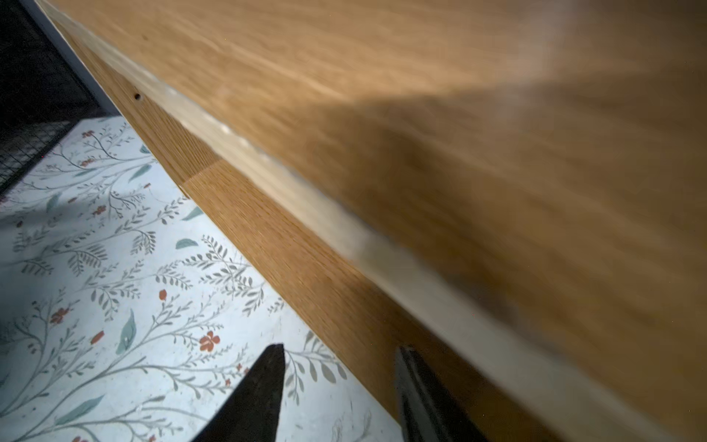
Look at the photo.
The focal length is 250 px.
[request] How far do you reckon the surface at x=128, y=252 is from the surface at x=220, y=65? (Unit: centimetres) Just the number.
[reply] 24.3
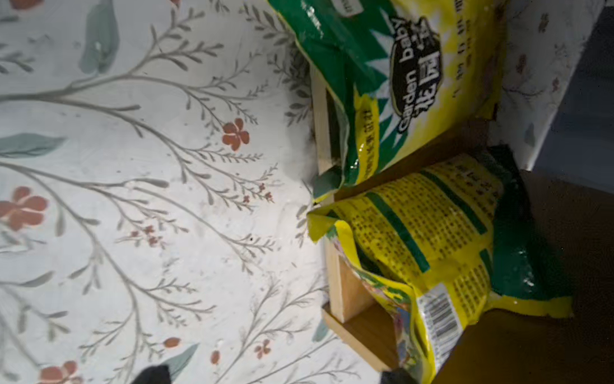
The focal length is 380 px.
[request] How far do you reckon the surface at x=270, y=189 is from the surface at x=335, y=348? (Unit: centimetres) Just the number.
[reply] 14.0
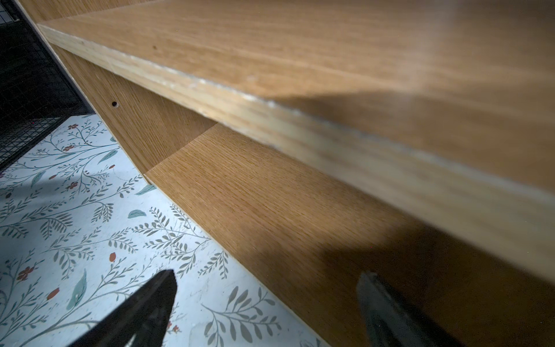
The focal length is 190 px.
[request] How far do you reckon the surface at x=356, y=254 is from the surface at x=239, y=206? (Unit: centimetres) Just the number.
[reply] 12.2
